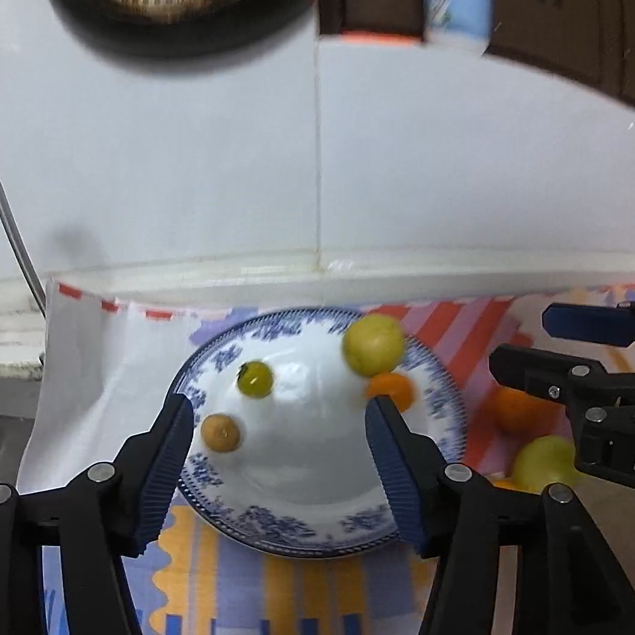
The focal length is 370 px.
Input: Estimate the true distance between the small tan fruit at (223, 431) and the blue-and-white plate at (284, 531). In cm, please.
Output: The blue-and-white plate at (284, 531) lies at a distance from the small tan fruit at (223, 431) of about 7.6cm.
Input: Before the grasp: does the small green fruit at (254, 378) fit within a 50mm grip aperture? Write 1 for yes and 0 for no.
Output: 1
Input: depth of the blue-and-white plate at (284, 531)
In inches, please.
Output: Measured from the camera, the blue-and-white plate at (284, 531) is 7.3in away.
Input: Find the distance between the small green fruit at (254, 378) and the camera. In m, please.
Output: The range from the camera to the small green fruit at (254, 378) is 0.265m.
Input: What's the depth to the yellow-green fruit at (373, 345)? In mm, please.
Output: Relative to the camera, the yellow-green fruit at (373, 345) sits at a depth of 260mm.
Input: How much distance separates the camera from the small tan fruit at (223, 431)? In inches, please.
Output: The camera is separated from the small tan fruit at (223, 431) by 9.0in.
